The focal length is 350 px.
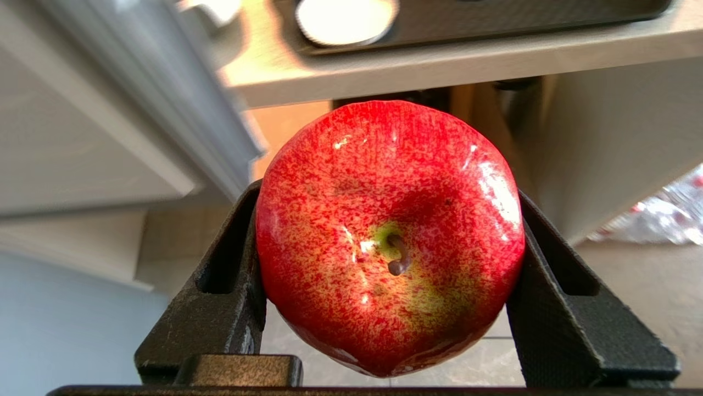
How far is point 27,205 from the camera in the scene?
355mm

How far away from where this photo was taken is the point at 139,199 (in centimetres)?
36.5

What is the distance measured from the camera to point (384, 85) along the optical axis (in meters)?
0.397
